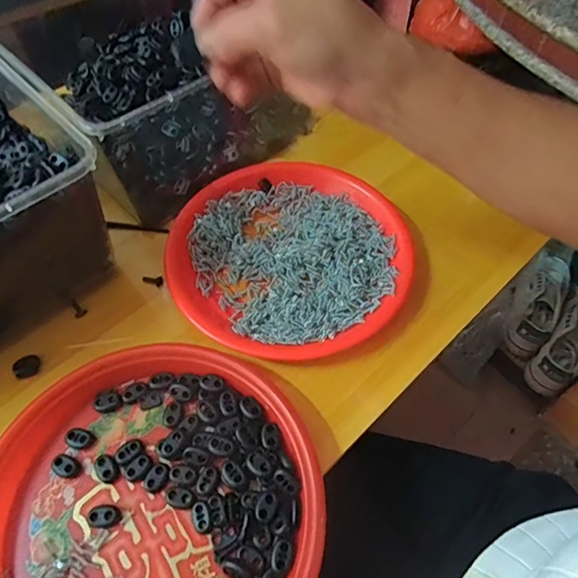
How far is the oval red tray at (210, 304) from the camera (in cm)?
43.8
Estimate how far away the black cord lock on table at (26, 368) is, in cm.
38.9
